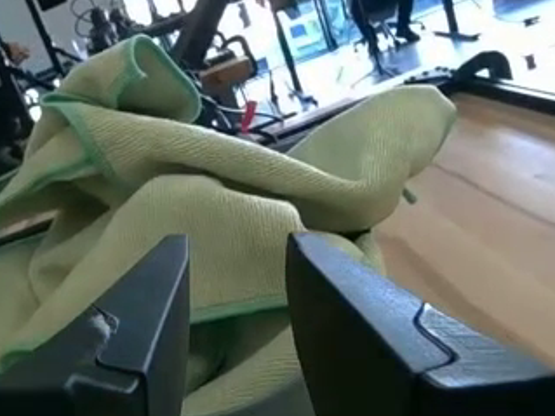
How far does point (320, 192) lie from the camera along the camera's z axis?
300 mm

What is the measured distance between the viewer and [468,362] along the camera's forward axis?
6.5cm

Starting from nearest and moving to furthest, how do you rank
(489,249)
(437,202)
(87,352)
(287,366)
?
1. (87,352)
2. (287,366)
3. (489,249)
4. (437,202)

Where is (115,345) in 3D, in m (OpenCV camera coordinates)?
(-0.018, 0.015, 0.063)

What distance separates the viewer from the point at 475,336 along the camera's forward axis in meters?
0.072

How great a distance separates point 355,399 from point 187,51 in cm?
71.0

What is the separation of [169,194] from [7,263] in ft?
0.390

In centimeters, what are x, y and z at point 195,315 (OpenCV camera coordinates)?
(-3.7, 4.8, 25.5)

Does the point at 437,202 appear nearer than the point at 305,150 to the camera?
No

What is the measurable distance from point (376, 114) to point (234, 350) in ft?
0.554

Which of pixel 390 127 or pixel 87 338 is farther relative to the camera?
pixel 390 127

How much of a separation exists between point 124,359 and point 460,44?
4788mm

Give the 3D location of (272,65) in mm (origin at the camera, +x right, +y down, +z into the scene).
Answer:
(-51, -1151, 4550)

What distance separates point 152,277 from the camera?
3.21 inches

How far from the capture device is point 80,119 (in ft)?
0.912

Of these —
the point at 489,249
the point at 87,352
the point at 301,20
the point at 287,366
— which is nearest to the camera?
the point at 87,352

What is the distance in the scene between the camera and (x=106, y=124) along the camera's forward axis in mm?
277

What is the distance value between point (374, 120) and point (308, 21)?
446.4cm

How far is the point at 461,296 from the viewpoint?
40.6 centimetres

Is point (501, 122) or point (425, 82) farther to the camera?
point (425, 82)

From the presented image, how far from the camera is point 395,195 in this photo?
1.077ft

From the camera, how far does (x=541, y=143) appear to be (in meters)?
0.581

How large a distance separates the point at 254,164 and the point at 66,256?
4.53 inches
